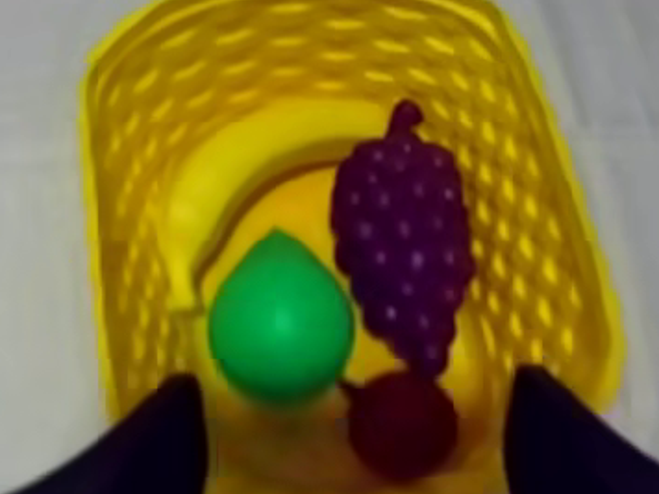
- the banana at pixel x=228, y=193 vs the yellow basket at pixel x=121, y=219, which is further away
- The banana, it's more distant.
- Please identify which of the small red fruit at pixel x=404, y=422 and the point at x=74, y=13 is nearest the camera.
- The small red fruit at pixel x=404, y=422 is closer.
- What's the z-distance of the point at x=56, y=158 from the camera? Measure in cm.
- Roughly 36.0 cm.
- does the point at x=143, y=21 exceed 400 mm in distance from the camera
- No
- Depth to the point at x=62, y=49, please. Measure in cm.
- Roughly 38.4 cm.
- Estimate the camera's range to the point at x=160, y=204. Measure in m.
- Looks like 0.303 m.
